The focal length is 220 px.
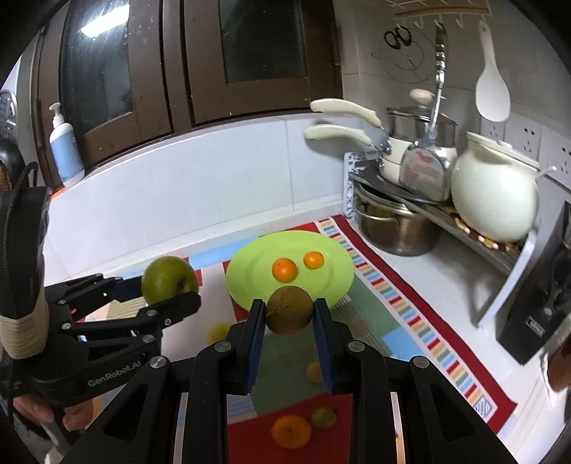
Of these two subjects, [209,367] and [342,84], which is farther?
[342,84]

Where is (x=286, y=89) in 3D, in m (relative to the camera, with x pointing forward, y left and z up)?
(0.396, 0.006, 0.343)

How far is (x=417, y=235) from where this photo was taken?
14.26 inches

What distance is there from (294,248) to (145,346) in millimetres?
364

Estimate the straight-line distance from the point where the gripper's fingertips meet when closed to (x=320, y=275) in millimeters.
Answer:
251

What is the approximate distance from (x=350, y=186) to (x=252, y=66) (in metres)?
0.348

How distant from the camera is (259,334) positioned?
0.298ft

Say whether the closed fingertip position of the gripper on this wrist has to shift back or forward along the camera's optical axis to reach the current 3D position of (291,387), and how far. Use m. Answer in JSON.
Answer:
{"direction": "forward", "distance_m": 0.097}

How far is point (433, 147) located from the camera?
0.259 metres

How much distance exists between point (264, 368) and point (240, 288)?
14.0 centimetres

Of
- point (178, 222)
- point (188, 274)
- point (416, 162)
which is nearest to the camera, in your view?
point (188, 274)

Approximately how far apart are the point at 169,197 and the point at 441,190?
473mm

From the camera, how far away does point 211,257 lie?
16.97 inches

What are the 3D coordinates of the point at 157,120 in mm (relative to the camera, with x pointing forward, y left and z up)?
(332, 264, 250)

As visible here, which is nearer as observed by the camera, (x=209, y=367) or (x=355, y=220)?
(x=209, y=367)

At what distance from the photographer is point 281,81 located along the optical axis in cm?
38.2

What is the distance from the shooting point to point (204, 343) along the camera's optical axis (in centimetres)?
28.2

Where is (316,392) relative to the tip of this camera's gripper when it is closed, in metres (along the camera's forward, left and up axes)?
(0.089, -0.031, -0.139)

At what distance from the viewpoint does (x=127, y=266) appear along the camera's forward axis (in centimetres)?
38.0

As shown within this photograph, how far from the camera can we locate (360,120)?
431 millimetres

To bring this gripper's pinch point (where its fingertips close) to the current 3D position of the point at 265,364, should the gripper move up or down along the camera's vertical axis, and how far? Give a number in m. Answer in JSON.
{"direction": "down", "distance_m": 0.119}

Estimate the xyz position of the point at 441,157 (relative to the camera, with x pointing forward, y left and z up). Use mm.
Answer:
(253, -230, 131)

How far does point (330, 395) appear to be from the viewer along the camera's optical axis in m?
0.212

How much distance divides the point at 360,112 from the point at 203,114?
303mm

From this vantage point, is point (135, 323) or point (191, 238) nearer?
point (135, 323)

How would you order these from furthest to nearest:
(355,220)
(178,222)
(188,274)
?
1. (355,220)
2. (178,222)
3. (188,274)

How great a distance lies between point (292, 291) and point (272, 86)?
455 mm
